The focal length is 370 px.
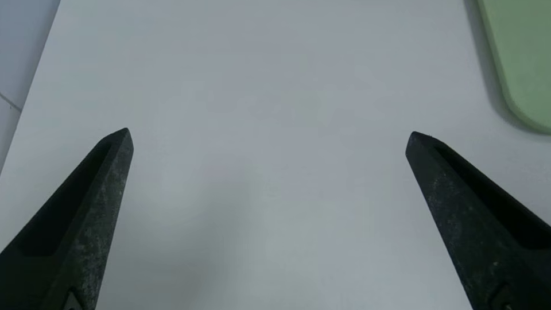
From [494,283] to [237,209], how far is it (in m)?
0.214

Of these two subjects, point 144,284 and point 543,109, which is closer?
point 144,284

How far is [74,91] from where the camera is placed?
1.095 feet

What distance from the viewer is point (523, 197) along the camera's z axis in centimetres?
28.4

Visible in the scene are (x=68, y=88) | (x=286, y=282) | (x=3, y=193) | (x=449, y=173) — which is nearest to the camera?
(x=449, y=173)

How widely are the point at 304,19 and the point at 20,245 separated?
0.335 m

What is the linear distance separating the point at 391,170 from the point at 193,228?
159mm

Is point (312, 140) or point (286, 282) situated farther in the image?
point (312, 140)

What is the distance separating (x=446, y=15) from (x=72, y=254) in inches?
14.91

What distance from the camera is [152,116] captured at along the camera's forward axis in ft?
1.051

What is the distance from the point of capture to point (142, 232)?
278mm

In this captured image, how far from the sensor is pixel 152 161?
0.302 metres

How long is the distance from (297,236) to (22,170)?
0.241 m

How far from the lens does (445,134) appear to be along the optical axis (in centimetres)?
30.6

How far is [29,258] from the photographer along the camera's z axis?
0.068 meters

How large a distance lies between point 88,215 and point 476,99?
0.322m

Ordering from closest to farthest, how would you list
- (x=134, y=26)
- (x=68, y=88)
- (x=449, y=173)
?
(x=449, y=173) → (x=68, y=88) → (x=134, y=26)

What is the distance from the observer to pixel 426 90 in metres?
0.323

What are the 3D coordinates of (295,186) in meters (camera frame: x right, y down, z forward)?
(0.015, 0.024, 0.291)

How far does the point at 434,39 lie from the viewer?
34.5 centimetres

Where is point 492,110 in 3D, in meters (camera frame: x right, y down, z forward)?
(0.175, -0.036, 0.314)

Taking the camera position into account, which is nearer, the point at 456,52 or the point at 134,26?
the point at 456,52

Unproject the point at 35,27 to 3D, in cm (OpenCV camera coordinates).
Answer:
(-24.5, -13.1, 35.5)
